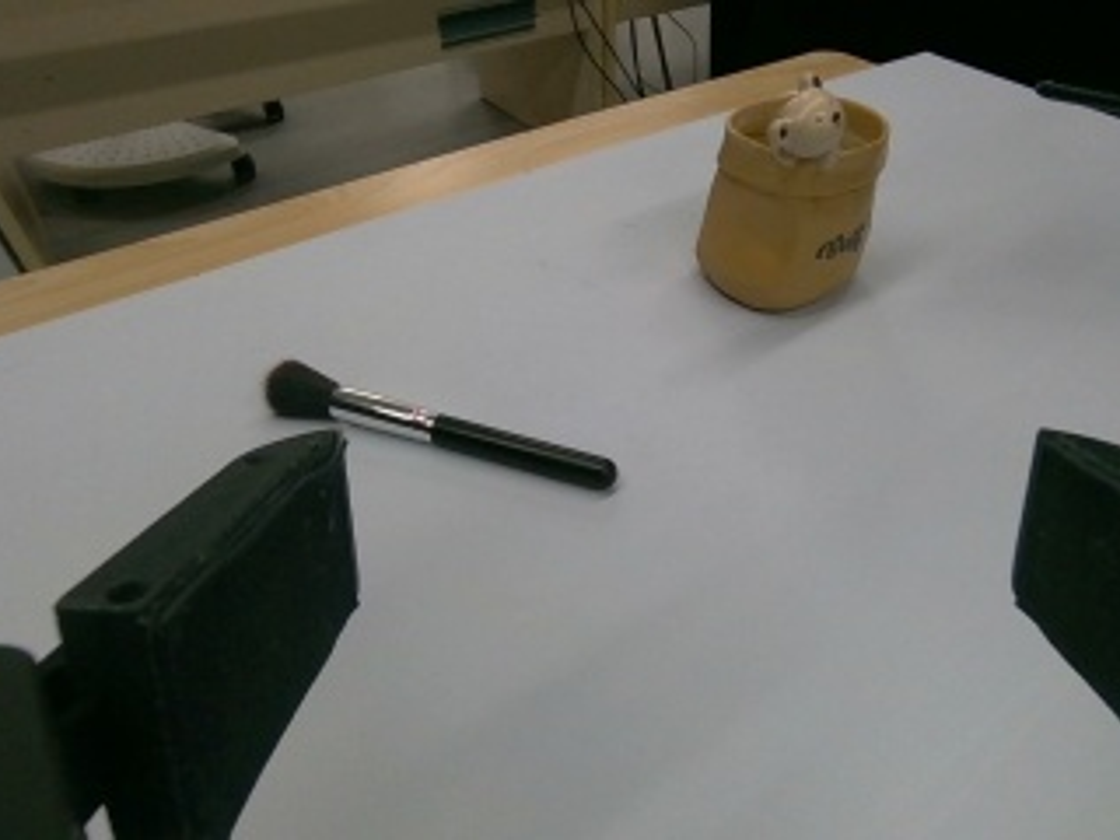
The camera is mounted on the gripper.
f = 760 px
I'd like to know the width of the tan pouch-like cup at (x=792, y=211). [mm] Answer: 74 mm
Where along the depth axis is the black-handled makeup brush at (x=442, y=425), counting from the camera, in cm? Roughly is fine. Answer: 30 cm
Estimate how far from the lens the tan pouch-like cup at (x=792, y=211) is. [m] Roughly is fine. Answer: 0.33 m
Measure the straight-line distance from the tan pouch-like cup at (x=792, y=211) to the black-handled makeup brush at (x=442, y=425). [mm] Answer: 176 mm
